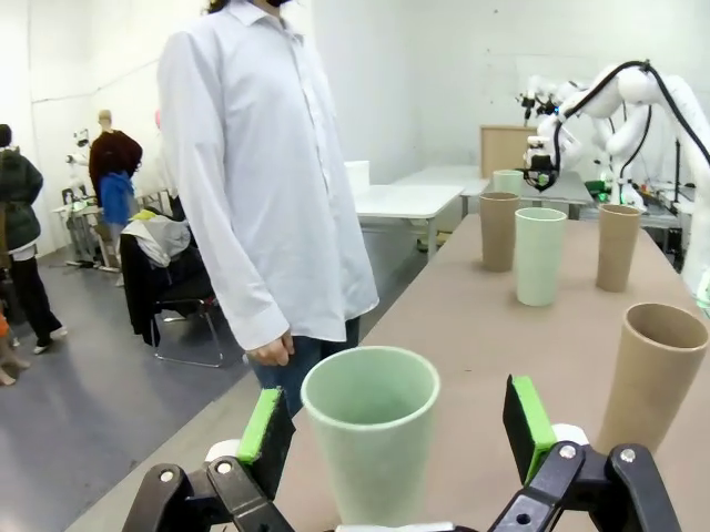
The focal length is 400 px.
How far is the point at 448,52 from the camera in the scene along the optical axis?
3.336 meters

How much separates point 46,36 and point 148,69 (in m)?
1.897

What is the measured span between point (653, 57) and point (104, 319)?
5336 millimetres

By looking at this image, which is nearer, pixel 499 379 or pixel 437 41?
pixel 499 379

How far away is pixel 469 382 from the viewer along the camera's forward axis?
48.8 centimetres

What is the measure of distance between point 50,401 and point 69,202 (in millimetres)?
3198

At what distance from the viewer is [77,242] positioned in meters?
4.090

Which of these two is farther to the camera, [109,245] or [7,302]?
[109,245]

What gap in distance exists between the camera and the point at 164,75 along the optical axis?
57.9 centimetres

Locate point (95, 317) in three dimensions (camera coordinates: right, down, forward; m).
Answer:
(-2.152, 0.357, 2.839)

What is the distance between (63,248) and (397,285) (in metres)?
4.772

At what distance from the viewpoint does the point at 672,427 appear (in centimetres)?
33.7

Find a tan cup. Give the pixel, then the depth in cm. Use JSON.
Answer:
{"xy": [659, 378], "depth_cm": 24.7}

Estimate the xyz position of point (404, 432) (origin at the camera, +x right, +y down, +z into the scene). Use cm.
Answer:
(2.7, 8.9, 21.4)

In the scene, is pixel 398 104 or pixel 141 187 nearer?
pixel 398 104

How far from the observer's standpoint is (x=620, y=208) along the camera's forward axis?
26.88 inches

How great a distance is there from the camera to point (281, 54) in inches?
27.27

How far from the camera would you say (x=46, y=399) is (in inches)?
70.99
